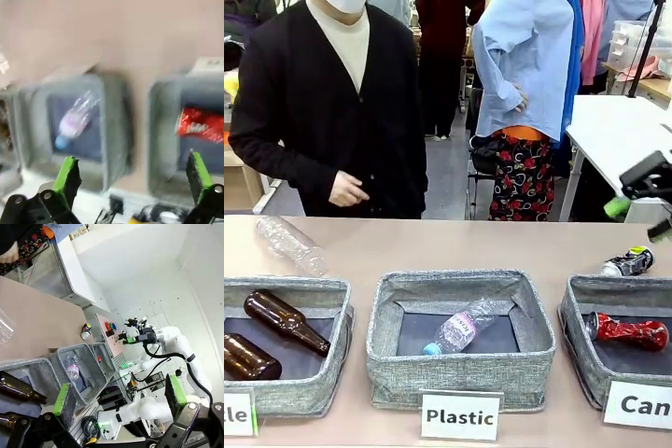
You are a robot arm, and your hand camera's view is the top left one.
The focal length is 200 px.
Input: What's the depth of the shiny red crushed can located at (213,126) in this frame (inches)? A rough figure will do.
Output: roughly 12 in
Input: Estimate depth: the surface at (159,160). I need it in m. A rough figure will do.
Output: roughly 0.39 m
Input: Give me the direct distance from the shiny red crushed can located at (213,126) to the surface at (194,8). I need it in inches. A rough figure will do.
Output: roughly 8 in
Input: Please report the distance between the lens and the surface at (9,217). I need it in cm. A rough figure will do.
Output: roughly 8 cm
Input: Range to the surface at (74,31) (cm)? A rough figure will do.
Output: roughly 46 cm
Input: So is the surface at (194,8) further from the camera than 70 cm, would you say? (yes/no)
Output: no
